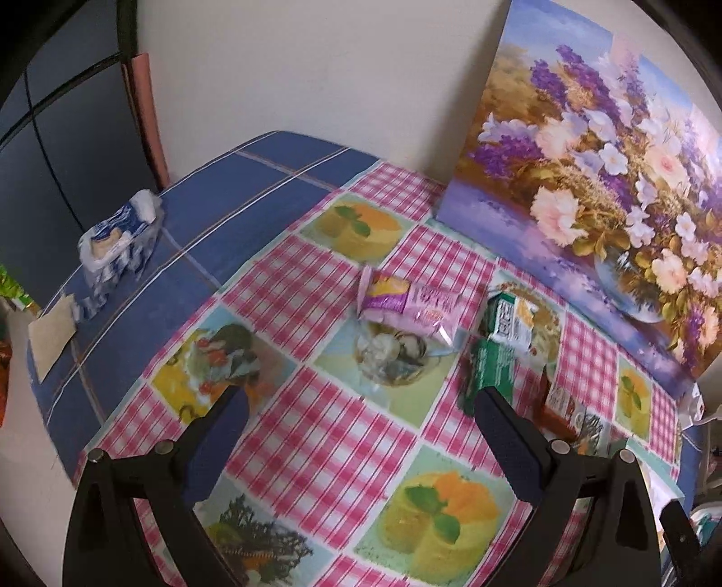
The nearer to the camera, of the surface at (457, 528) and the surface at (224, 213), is the surface at (457, 528).
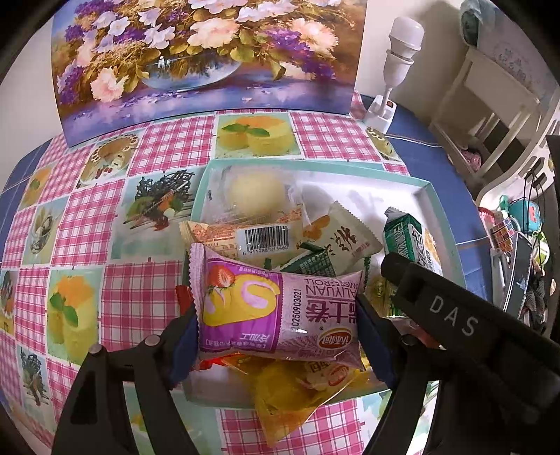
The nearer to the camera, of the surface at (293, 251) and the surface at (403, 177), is the surface at (293, 251).
